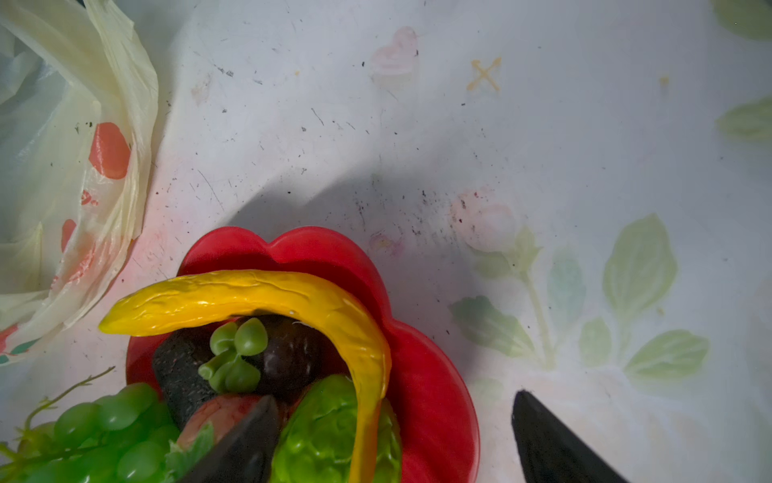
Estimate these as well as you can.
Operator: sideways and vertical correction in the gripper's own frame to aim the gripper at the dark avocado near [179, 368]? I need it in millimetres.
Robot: It's 139 millimetres to the left and 56 millimetres down in the gripper's frame.
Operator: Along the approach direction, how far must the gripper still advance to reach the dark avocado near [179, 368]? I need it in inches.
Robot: About 2.5 inches along the axis.
